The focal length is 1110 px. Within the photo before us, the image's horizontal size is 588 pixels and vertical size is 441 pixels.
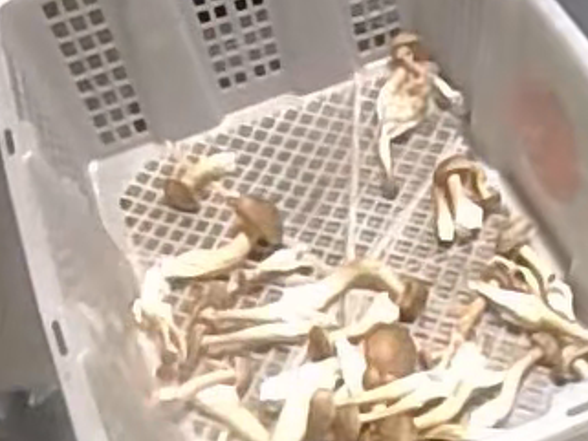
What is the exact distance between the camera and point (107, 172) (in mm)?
923

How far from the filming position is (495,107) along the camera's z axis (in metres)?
0.894

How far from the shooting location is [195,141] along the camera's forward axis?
3.052 feet

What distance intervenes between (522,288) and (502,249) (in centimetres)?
3.7

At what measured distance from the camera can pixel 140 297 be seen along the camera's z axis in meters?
0.800

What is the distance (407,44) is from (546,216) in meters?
0.198

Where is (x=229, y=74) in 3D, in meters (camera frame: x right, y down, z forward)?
(-0.052, -0.120, 0.921)

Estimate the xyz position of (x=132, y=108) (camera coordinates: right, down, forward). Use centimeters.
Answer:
(-13.1, -9.0, 91.4)

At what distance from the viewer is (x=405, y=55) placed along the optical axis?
0.920 metres

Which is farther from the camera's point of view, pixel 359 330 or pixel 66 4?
pixel 66 4

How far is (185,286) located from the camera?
0.812 m

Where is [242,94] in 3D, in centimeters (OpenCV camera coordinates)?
(-4.2, -10.5, 93.5)

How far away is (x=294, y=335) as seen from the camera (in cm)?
76.2

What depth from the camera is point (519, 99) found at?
87.7 cm

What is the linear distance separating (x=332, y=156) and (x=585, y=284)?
23.2 cm

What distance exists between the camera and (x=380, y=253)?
809 millimetres

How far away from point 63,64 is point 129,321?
216 millimetres

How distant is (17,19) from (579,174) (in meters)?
0.431

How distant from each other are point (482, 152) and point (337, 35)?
168mm
